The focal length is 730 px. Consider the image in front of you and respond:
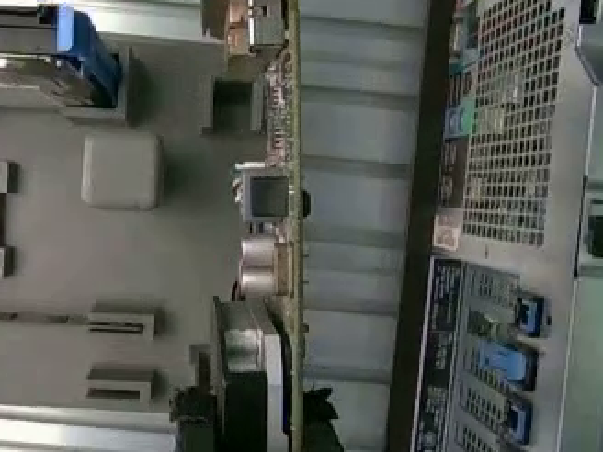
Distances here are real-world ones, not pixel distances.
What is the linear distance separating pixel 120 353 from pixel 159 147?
0.18 metres

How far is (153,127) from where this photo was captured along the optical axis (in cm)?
39.9

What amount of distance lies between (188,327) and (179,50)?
0.514 ft

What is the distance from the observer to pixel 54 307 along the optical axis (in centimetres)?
39.6

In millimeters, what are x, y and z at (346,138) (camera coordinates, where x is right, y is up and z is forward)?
(25, 50, 418)

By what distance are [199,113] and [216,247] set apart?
0.08 meters

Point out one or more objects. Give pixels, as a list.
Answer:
- gpu (273, 212)

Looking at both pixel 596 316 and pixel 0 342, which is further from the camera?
pixel 0 342

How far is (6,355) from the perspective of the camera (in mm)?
395

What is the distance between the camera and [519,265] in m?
0.30

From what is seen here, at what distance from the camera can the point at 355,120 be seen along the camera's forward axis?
0.42 metres

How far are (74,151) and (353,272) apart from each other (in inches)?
6.82

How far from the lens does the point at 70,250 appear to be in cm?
39.6

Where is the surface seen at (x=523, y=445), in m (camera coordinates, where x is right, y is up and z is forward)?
(0.083, -0.084, 0.290)

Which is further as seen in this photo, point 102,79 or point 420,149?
point 420,149

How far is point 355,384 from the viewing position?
0.43 m

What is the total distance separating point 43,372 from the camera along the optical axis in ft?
1.30

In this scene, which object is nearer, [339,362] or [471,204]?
[471,204]
